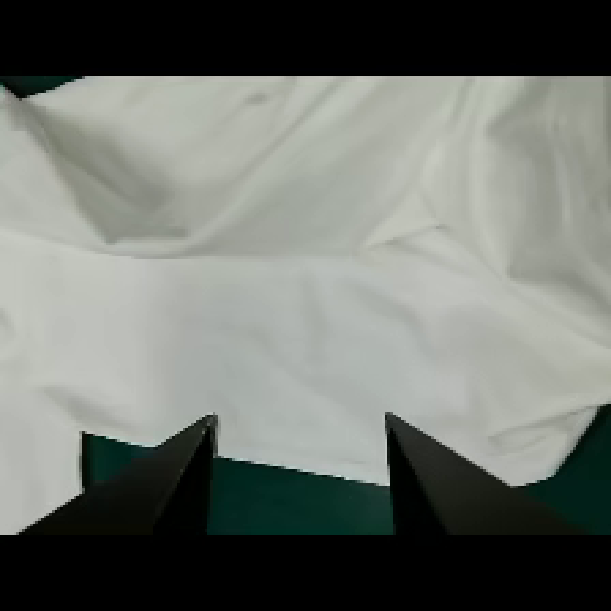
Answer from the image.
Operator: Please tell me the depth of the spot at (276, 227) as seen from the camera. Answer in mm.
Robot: I'd estimate 352 millimetres.
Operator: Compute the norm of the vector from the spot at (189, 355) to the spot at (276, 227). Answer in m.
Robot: Estimated: 0.106 metres.
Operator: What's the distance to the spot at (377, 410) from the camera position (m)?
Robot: The spot at (377, 410) sits about 0.335 metres away.
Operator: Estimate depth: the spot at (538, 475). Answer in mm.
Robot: About 292 millimetres from the camera.
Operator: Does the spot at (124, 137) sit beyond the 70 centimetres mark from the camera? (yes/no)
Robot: No
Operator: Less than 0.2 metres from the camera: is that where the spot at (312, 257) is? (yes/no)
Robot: No
